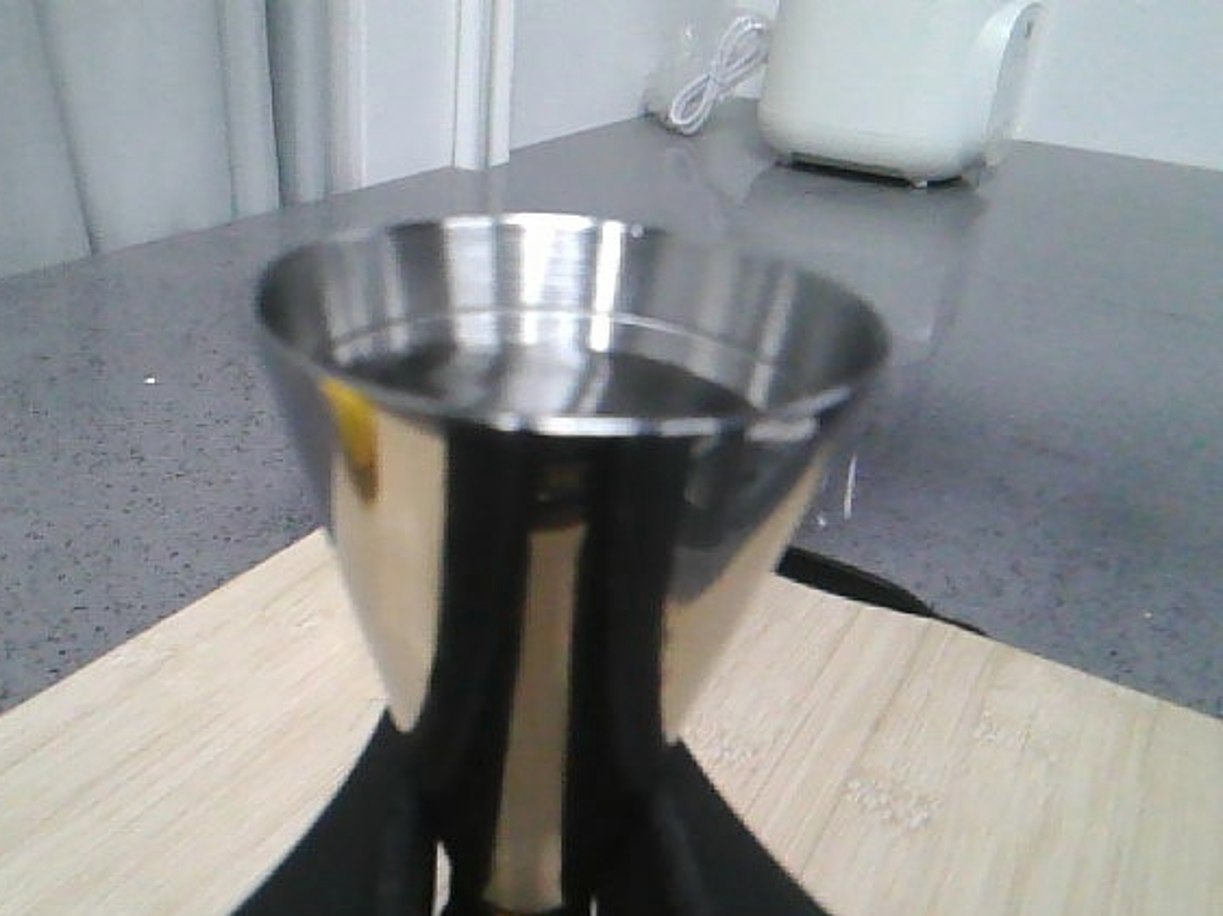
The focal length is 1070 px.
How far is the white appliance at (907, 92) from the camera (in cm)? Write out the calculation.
Real span ≈ 21.6 cm
Opposite edges: (762, 92), (1019, 92)
Span in pixels = 1019 - 762 = 257 px
Distance = focal length · real span / span in pixels = 1070 · 21.6 / 257 = 89.9 cm
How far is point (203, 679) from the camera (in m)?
0.280
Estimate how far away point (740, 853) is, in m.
0.079
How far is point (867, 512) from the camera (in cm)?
41.8
